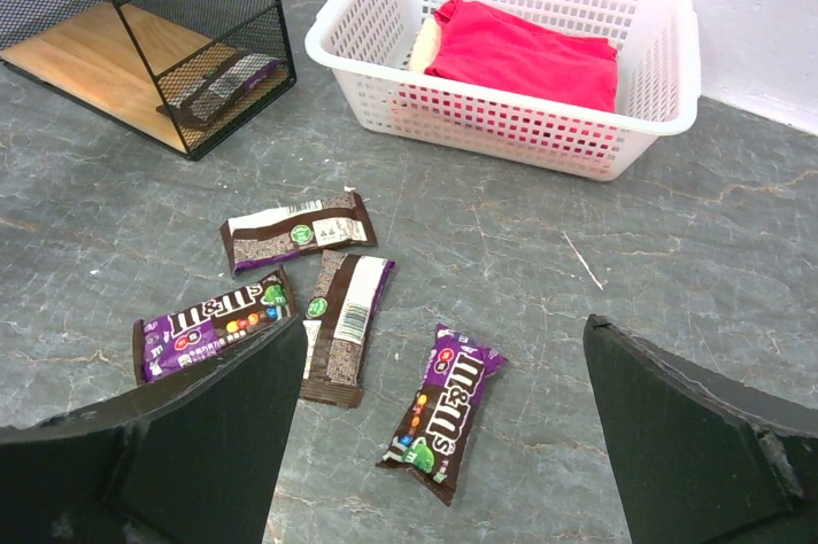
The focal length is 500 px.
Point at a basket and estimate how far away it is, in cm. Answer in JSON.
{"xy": [554, 136], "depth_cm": 44.5}
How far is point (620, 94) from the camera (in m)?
0.57
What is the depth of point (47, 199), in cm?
45.5
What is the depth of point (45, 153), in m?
0.49
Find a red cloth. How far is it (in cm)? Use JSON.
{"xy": [503, 55], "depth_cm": 52.4}
